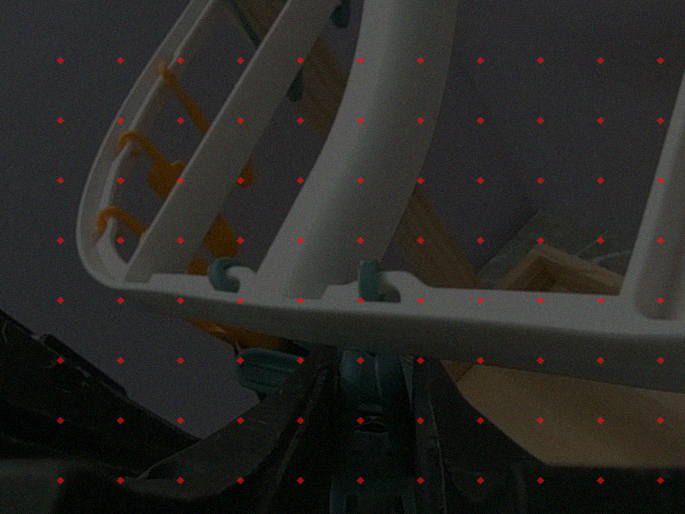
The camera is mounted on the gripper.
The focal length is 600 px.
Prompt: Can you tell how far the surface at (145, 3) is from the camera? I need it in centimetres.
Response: 55.2cm.

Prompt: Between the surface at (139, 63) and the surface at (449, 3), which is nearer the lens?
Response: The surface at (449, 3).

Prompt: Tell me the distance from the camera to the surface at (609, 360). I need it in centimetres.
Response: 9.4cm.

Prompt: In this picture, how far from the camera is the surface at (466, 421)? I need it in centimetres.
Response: 9.3cm.

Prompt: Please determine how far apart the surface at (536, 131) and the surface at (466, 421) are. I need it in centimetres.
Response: 64.4cm.

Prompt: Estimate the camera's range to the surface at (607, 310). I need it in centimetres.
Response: 9.1cm.

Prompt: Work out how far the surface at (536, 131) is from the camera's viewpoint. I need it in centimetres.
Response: 68.0cm.

